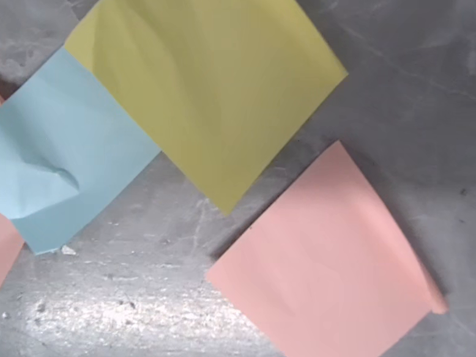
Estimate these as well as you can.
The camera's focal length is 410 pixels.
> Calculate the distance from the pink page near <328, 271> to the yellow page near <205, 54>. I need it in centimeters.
Approx. 9.2 cm
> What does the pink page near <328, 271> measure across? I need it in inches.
Approx. 2.8 in
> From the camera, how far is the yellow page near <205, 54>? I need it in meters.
Approx. 0.149 m
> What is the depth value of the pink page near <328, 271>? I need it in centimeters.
Approx. 16.8 cm
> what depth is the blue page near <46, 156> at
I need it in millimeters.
Approx. 157 mm
